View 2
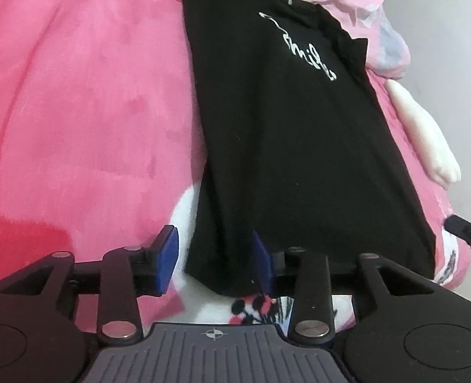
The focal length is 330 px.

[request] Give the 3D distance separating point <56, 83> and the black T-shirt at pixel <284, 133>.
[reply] 20.4 cm
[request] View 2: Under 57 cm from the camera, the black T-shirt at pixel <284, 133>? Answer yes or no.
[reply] Yes
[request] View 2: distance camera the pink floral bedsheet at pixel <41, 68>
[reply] 15.3 cm
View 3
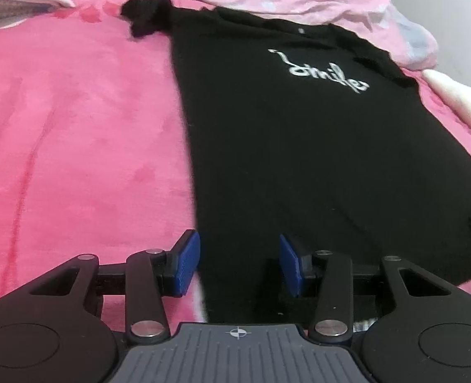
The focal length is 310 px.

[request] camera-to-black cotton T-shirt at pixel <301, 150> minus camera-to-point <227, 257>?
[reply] 9.2 cm
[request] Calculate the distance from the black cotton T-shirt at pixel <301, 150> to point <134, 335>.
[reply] 22.7 cm
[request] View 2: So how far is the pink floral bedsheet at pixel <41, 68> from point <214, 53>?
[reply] 16.7 cm
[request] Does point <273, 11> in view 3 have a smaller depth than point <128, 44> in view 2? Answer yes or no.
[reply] No
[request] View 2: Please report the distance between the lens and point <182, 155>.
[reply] 20.8 cm
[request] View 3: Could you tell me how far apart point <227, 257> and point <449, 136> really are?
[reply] 46.9 cm
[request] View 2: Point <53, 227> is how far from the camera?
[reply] 13.2 cm
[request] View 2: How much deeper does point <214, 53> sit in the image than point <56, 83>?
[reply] 12.2 cm
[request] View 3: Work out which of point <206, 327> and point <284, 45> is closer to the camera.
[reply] Point <206, 327>
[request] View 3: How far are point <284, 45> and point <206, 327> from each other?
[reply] 48.6 cm
